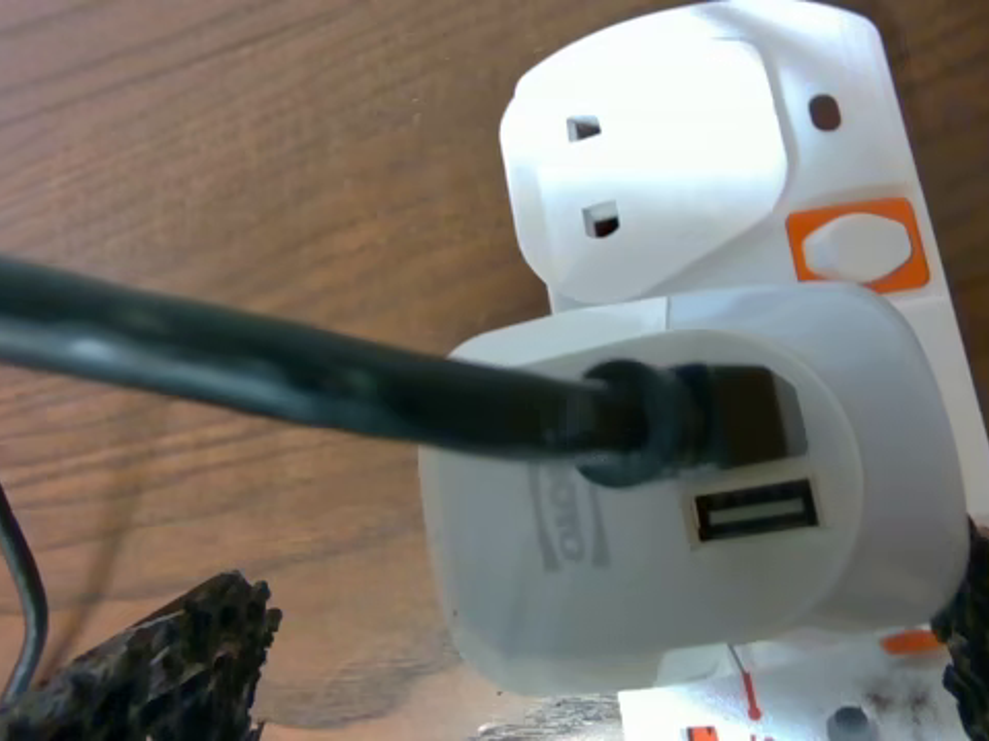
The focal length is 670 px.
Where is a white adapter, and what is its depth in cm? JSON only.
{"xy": [814, 538], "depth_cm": 7.4}
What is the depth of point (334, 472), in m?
0.16
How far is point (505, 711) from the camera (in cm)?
14.5
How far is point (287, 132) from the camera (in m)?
0.18
